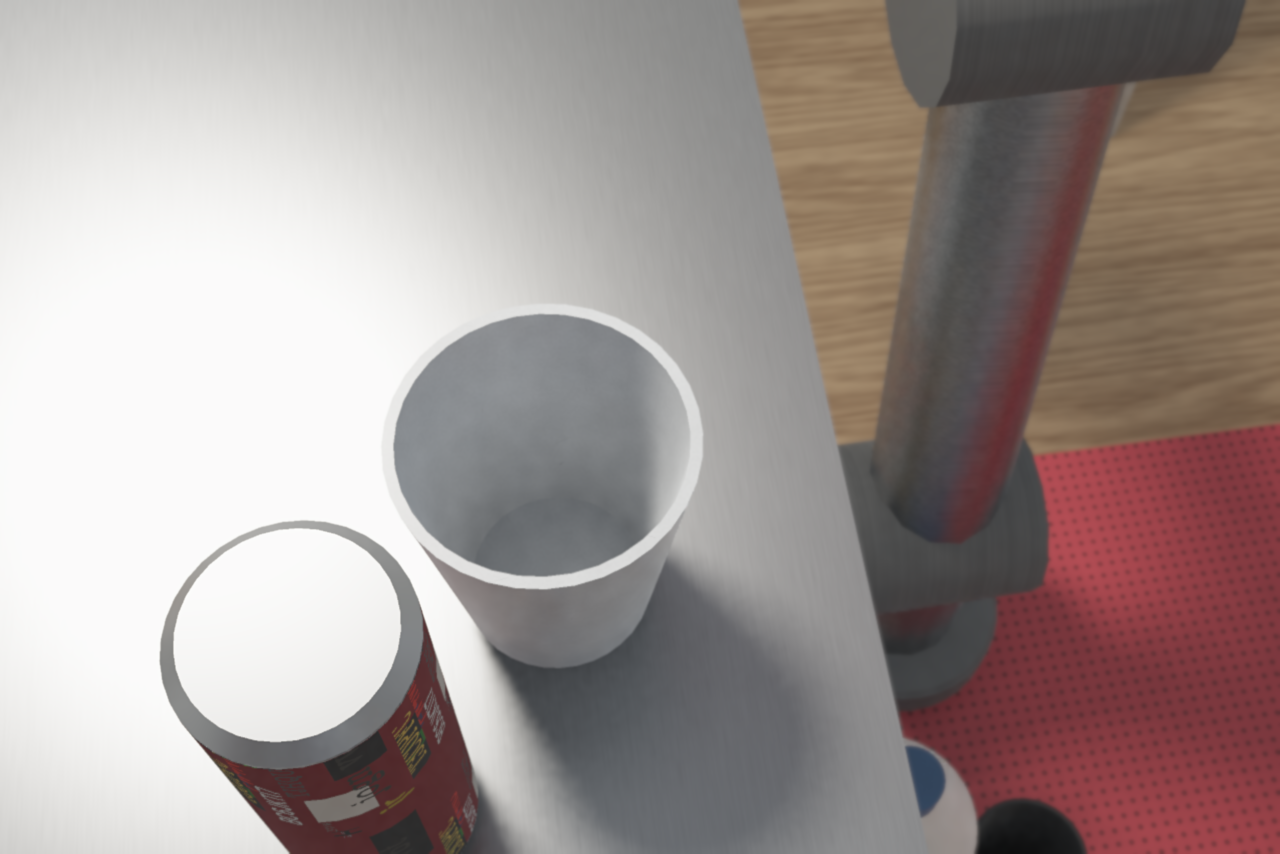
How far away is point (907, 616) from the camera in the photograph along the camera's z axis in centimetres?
96.5

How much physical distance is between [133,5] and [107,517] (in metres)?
0.21

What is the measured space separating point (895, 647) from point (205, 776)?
64.7 cm

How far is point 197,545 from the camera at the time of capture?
1.533 feet

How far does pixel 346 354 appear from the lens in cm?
49.9

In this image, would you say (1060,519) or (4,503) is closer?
(4,503)

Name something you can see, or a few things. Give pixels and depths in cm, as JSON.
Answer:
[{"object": "cup", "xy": [545, 474], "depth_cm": 46.0}]

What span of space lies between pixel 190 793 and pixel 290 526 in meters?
0.14

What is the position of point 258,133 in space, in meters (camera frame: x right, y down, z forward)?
(-0.132, -0.101, 0.541)

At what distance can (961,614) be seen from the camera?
1.04 metres

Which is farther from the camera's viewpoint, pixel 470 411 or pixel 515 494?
pixel 515 494

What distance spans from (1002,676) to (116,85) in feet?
2.37

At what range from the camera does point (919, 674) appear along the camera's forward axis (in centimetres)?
101.8

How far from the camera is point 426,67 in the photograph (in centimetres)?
55.5

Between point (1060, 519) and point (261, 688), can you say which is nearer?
point (261, 688)

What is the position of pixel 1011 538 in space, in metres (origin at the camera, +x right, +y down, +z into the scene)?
(0.210, 0.063, 0.885)

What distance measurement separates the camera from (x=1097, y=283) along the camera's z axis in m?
2.02

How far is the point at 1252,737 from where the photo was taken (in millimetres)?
1035
